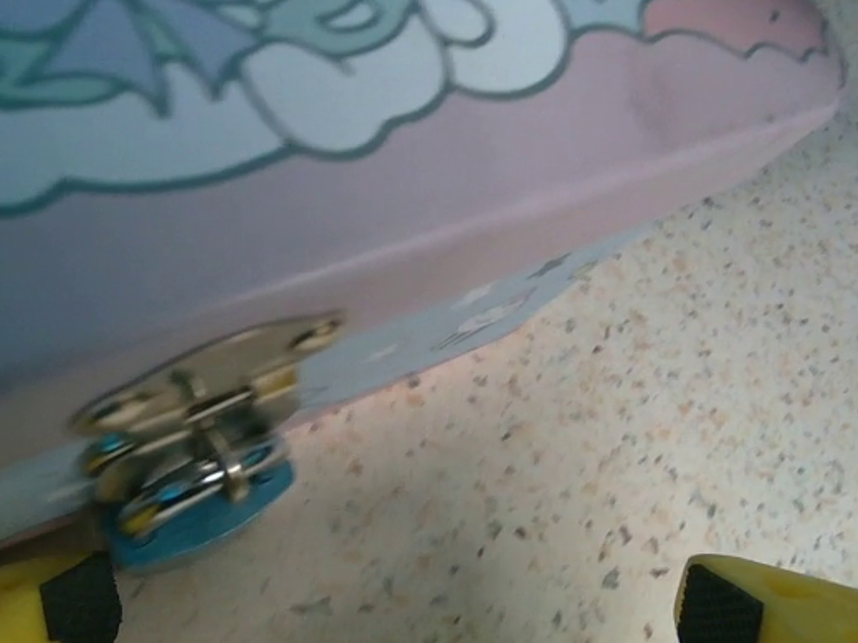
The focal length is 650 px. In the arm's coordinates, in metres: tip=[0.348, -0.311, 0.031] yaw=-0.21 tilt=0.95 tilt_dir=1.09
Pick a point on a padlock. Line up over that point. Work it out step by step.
Padlock: pixel (194, 498)
Going straight down, the gripper lands at: (354, 595)
Offset right in the image ≈ -0.030 m
Offset up in the image ≈ 0.010 m
Image right, in the arm's axes = (cos(yaw), sin(yaw)) = (cos(-0.21), sin(-0.21)) = (0.978, -0.208)
Image up, in the arm's axes = (-sin(yaw), cos(yaw)) = (0.208, 0.978)
Move = offset right · image right + offset up · image up = -0.030 · (0.978, -0.208) + 0.010 · (0.208, 0.978) = (-0.027, 0.016) m
Goal = tip + move = (0.348, -0.311) + (-0.027, 0.016) = (0.321, -0.295) m
Distance to move = √((-0.027)² + 0.016²) = 0.031 m
Lined up already (within 0.02 m)? 0.031 ≥ 0.02, so no
